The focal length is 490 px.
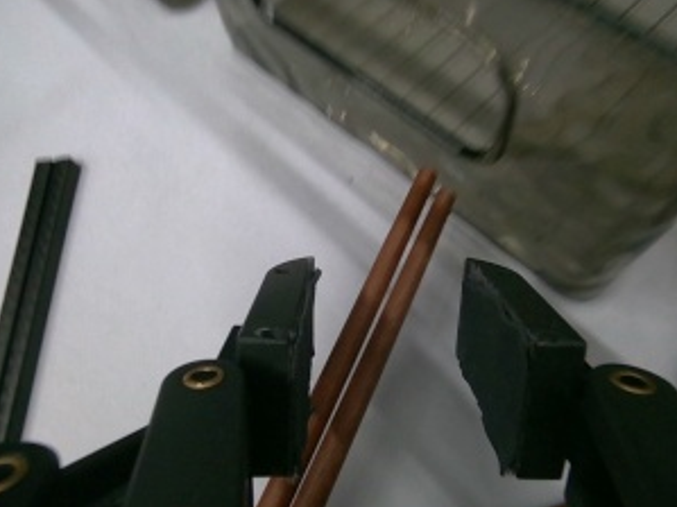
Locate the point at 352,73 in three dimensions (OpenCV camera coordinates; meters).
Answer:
(0.003, -0.045, 0.125)

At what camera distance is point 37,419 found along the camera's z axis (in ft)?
0.434

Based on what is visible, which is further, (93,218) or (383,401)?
(93,218)

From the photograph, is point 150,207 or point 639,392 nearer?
point 639,392

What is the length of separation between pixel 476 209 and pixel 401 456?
0.205 feet

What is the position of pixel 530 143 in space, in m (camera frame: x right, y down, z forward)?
(0.036, -0.021, 0.092)

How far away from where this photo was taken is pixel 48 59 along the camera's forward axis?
193 millimetres

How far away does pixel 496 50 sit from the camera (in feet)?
0.266

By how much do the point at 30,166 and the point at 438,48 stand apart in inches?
5.70

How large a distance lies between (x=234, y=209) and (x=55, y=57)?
0.361 feet

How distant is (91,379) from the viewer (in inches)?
5.30

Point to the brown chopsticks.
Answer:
(370,338)

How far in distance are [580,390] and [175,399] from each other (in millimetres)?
54

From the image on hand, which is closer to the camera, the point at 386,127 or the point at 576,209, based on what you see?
the point at 576,209

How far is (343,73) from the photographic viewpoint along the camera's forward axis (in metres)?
0.127

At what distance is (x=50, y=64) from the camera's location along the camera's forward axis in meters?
0.191

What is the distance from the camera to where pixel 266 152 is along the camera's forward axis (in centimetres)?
15.7

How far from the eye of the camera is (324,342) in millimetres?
125
